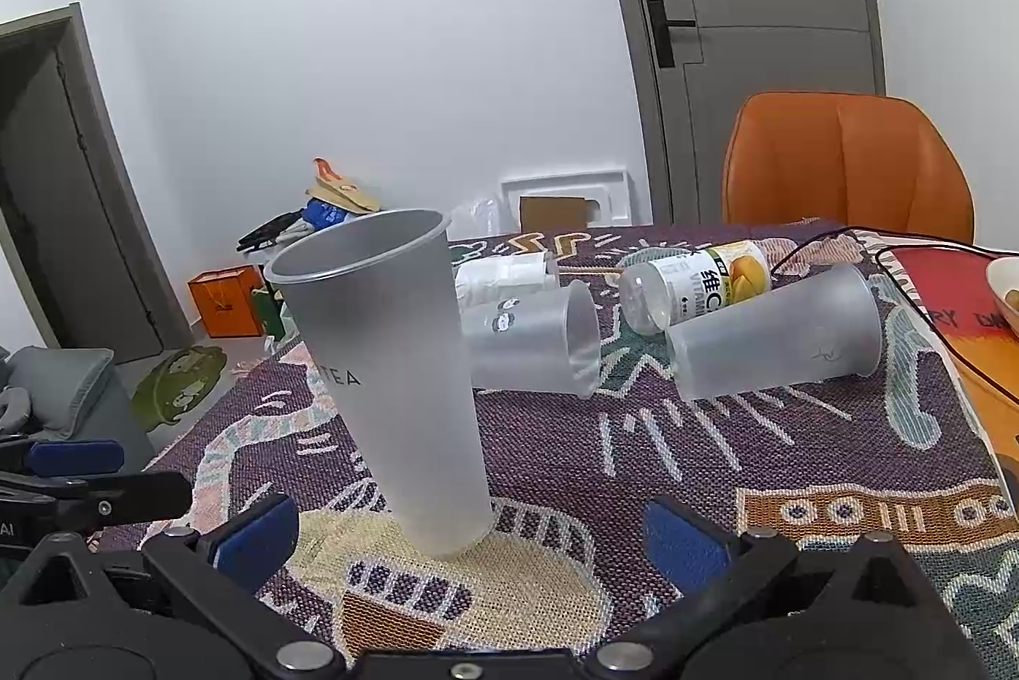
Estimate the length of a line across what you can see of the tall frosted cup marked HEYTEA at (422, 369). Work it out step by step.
True size ~ 16.4 cm
Edges: (344, 222), (488, 493)
Size in the image = sqrt((488 - 344)**2 + (493 - 222)**2) = 307 px
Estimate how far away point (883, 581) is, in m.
0.065
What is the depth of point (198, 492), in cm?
40.0
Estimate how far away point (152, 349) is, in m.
2.787
